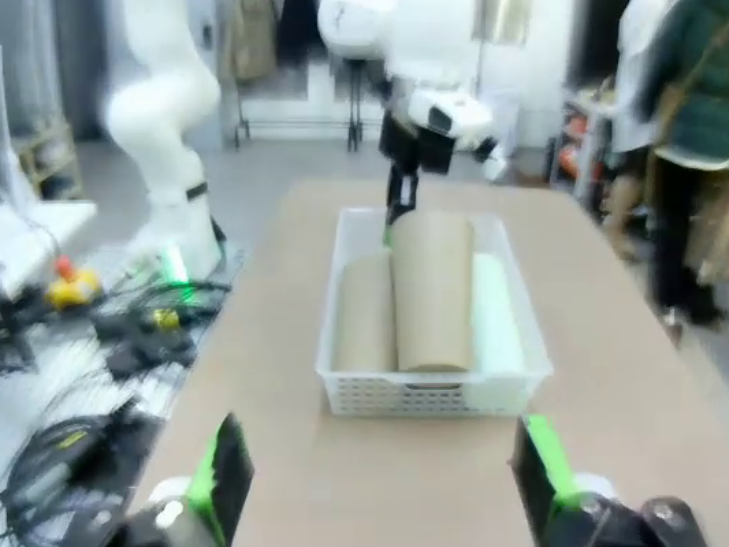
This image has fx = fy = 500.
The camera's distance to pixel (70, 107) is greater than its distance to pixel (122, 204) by 1144 millimetres.
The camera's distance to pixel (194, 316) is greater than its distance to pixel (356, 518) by 451 millimetres.
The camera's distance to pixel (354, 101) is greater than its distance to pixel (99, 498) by 3463 millimetres.
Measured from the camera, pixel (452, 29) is 463 millimetres away.
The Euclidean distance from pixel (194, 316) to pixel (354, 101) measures 3502 millimetres.
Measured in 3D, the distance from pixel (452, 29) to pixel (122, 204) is 3173 millimetres.
